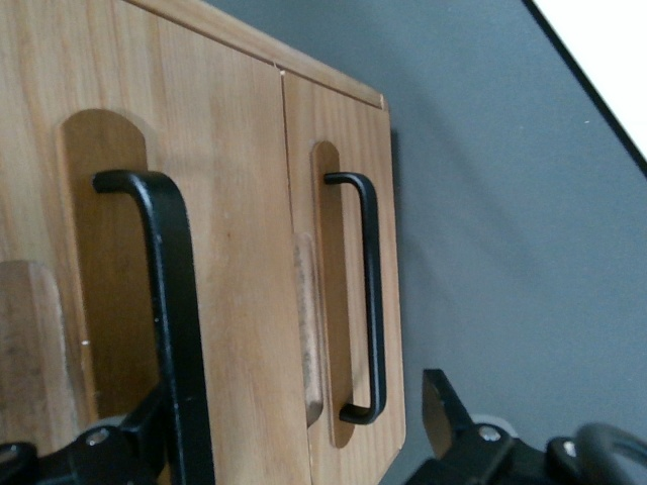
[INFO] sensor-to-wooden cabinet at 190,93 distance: 6.5 inches
